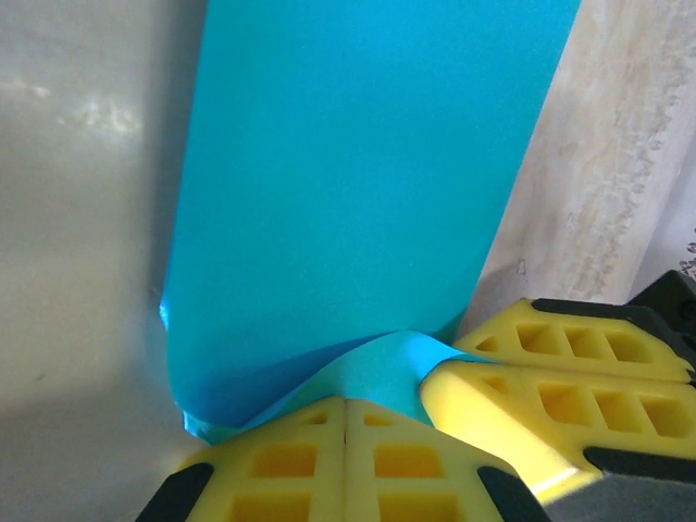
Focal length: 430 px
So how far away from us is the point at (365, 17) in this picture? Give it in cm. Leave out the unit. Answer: 6.1
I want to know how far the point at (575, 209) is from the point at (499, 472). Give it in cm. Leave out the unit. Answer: 16.5
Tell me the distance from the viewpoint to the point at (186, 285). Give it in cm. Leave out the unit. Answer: 5.6
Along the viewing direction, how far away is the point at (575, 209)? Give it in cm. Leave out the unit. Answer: 19.4
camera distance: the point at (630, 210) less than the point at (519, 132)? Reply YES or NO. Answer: NO
